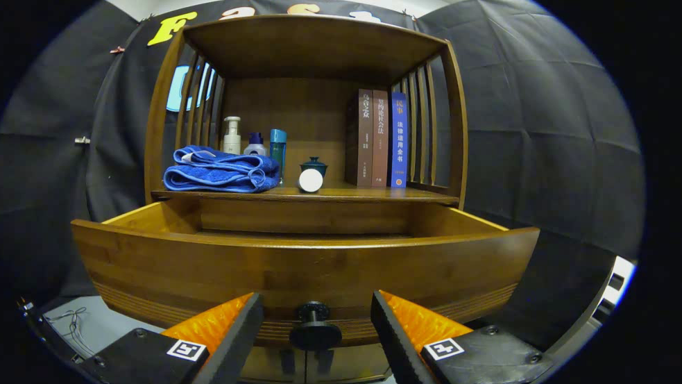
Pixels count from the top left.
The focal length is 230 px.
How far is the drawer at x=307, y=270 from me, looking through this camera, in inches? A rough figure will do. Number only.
6
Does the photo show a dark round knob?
yes
